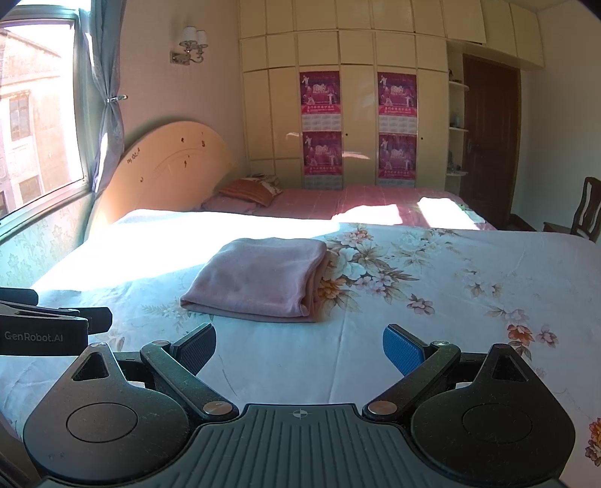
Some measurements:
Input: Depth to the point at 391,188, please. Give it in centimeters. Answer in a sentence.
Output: As far as I can tell, the point at 391,188 is 212 centimetres from the camera.
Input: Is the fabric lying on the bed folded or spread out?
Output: Folded
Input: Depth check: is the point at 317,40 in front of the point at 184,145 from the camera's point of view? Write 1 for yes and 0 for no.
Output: 0
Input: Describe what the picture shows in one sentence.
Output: A black two-jawed gripper faces a bed with a floral cover and a piece of fabric on it, in a sunlit bedroom with a window and a wall of cupboards.
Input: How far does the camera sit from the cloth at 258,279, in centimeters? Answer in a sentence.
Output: The camera is separated from the cloth at 258,279 by 51 centimetres.
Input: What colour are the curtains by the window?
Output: The curtains are a greyish blue.
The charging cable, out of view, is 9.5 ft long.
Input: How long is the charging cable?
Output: The charging cable is 9.5 ft long.
